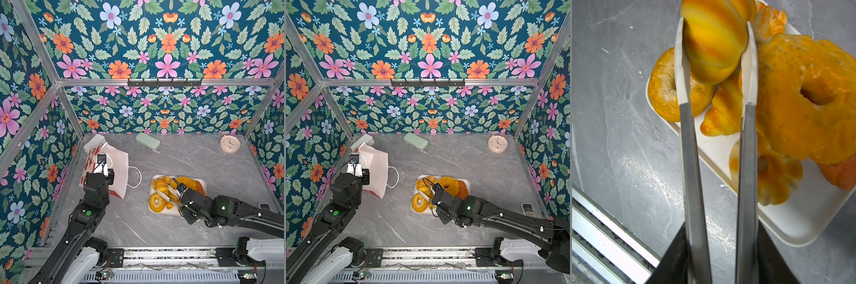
In its own frame, the gripper should go toward the striped yellow roll at 714,41 by zero centimetres to the left and nine centimetres up.
From where the picture was taken, the croissant at 724,113 is about twenty centimetres away.
Along where the gripper points, the separation between its tips and the striped yellow roll at 714,41 is seven centimetres.
From the fingertips, the distance to the white tray at 803,221 comes to eighteen centimetres.
